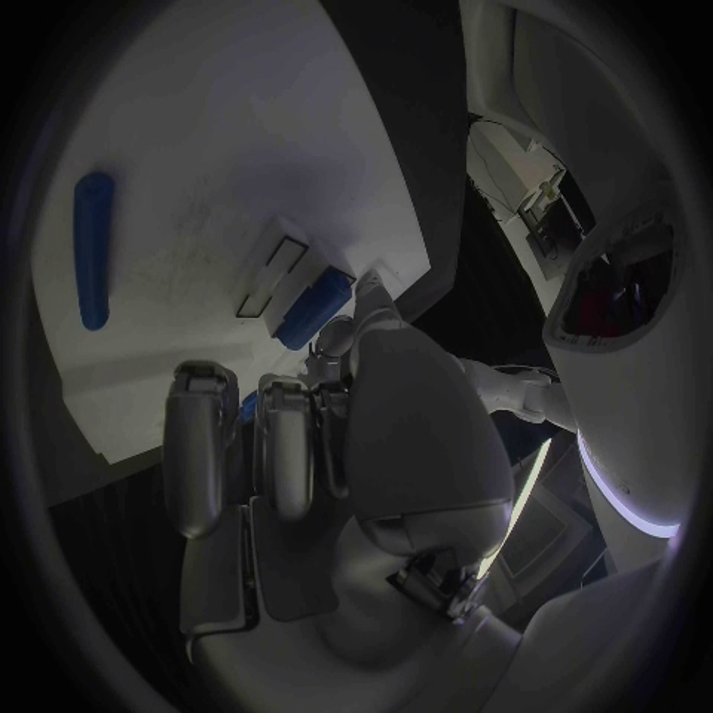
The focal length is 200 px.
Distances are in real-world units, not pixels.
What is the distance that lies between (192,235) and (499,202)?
179.7cm

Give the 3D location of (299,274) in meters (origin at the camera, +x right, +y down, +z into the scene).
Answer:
(-0.033, -0.041, 0.119)

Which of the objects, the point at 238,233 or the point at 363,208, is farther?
the point at 363,208

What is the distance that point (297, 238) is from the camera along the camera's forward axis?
0.097m

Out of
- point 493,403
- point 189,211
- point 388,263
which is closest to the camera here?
point 189,211

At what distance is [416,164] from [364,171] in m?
0.046

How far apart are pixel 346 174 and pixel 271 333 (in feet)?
0.346

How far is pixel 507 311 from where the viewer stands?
3.242ft

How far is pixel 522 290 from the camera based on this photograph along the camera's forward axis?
95.2 cm

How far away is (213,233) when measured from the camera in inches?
2.87

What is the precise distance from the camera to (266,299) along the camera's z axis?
0.120 meters

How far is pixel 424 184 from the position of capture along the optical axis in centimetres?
13.3

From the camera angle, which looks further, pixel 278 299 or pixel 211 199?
pixel 278 299

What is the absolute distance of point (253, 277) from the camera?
4.01 inches

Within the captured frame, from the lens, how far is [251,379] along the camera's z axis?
0.241 metres

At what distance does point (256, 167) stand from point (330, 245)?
0.076 metres

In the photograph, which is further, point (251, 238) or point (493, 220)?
point (493, 220)

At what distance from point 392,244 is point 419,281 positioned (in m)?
0.184

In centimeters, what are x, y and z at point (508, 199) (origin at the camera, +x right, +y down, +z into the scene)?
(113.5, -90.7, 100.7)

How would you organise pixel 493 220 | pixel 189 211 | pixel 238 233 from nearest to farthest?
pixel 189 211
pixel 238 233
pixel 493 220

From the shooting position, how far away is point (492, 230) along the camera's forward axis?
1.057 m

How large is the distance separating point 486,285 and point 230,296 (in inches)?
53.13

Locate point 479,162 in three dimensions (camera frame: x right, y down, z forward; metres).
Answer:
(0.934, -1.141, 1.023)
